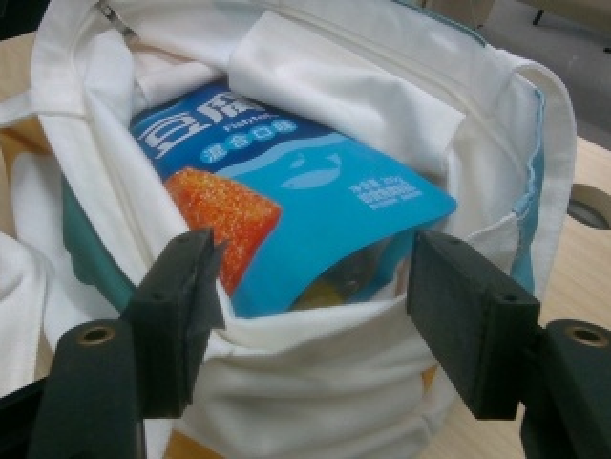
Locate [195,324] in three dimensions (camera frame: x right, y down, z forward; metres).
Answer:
(-0.021, 0.018, 0.078)

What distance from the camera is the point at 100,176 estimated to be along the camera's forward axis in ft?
0.64

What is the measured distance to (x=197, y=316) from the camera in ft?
0.26

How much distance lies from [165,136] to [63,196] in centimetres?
7.4

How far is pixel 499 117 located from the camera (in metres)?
0.22

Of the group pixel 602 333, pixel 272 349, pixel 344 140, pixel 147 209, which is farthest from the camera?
pixel 344 140

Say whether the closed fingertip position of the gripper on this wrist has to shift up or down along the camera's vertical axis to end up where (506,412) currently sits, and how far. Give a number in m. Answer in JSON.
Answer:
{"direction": "down", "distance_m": 0.026}

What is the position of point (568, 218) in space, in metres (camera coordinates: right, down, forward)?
(0.201, -0.008, 0.334)

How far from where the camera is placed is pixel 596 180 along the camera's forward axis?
1.206 ft

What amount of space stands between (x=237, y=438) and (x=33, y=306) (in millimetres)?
125

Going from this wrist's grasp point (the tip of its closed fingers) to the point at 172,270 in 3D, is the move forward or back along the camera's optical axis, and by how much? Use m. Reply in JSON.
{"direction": "back", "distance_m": 0.035}

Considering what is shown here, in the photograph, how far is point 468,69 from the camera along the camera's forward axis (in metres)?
0.24

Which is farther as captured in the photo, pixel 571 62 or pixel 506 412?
pixel 571 62

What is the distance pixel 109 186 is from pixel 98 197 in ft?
0.03

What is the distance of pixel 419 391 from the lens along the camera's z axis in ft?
0.59

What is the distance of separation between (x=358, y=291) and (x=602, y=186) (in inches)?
11.39

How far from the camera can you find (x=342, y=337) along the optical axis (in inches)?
5.45

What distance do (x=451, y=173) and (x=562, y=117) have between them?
2.29 inches

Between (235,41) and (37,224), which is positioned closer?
(37,224)

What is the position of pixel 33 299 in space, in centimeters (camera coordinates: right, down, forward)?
(-13.3, 3.4, 19.3)

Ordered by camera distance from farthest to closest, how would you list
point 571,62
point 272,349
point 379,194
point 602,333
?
point 571,62
point 379,194
point 272,349
point 602,333

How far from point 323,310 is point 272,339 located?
0.02 meters

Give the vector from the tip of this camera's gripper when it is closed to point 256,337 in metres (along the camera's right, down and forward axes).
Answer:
(-0.016, 0.029, 0.024)

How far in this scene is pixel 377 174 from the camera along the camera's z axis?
0.21 m

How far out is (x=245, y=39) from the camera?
265mm

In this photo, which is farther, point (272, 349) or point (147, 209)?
point (147, 209)

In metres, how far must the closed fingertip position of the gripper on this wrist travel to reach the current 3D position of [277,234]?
0.06
